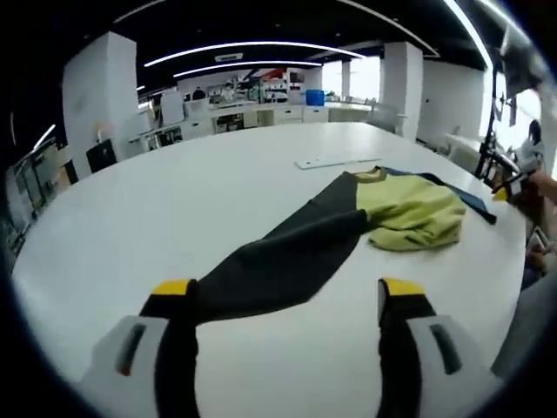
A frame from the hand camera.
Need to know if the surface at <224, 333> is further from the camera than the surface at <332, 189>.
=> no
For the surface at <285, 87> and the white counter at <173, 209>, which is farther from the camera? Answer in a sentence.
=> Between the surface at <285, 87> and the white counter at <173, 209>, the object deeper in the scene is the surface at <285, 87>.
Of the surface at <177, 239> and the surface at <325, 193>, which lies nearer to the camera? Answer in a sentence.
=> Of the surface at <325, 193> and the surface at <177, 239>, the one nearer the lens is the surface at <177, 239>.
